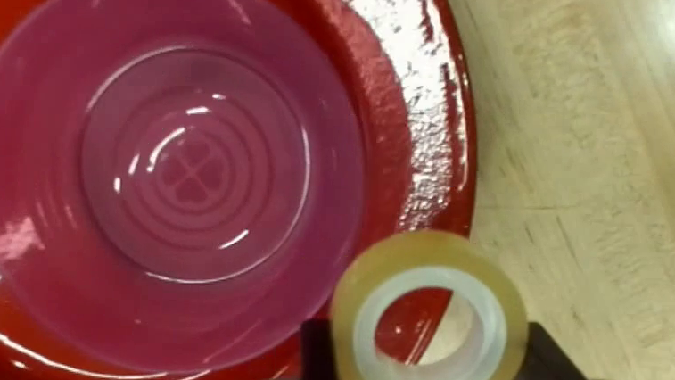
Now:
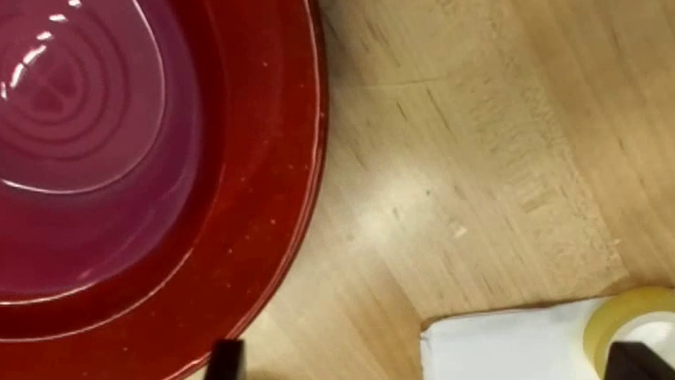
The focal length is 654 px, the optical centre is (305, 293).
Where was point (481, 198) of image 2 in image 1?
[600, 328]
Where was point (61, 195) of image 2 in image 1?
[184, 284]
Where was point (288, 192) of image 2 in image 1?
[420, 299]
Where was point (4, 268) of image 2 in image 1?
[109, 351]
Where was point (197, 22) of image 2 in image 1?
[352, 133]
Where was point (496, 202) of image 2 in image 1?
[614, 334]
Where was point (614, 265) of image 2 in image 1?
out of view
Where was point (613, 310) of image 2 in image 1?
out of view
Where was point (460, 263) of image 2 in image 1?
out of view
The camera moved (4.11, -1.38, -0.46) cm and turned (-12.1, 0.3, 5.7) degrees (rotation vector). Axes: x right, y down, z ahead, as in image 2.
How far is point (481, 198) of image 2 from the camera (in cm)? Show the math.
In image 1: (600, 328)
Lens distortion: small
Corrected for the turn = (600, 328) rotated by (12.1, -0.3, -5.7) degrees = (596, 159)
Parallax in x = 596 - 481 = 115 px
Pixels from centre = 596 - 305 = 291 px
Depth = (focal length · move right - pixels from centre · move ahead) / parallax = (654 · 4.11 - 291 · (-0.46)) / 115 = (2687.94 - (-133.86)) / 115 = 2821.8 / 115 = 24.5 cm
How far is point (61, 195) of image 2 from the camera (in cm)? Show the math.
In image 1: (184, 284)
Lens distortion: small
Corrected for the turn = (184, 284) rotated by (12.1, -0.3, -5.7) degrees = (170, 156)
Parallax in x = 170 - 61 = 109 px
Pixels from centre = 170 - 305 = -135 px
Depth = (focal length · move right - pixels from centre · move ahead) / parallax = (654 · 4.11 - (-135) · (-0.46)) / 109 = (2687.94 - 62.1) / 109 = 2625.84 / 109 = 24.1 cm
